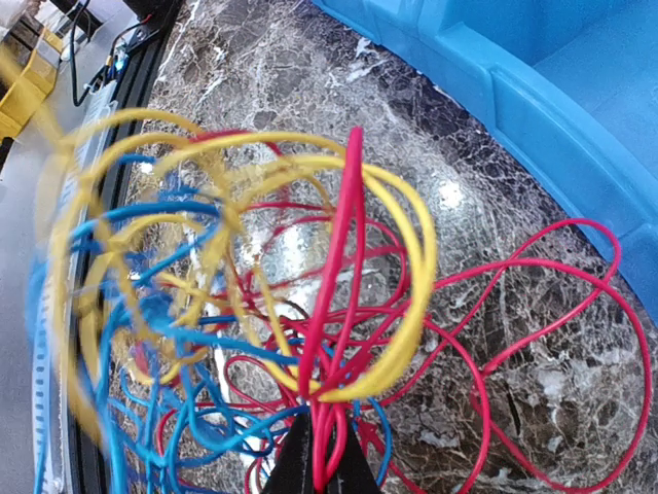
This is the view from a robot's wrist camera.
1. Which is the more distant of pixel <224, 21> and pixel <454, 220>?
pixel <224, 21>
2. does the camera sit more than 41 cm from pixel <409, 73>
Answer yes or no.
no
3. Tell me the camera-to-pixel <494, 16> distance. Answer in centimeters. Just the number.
11
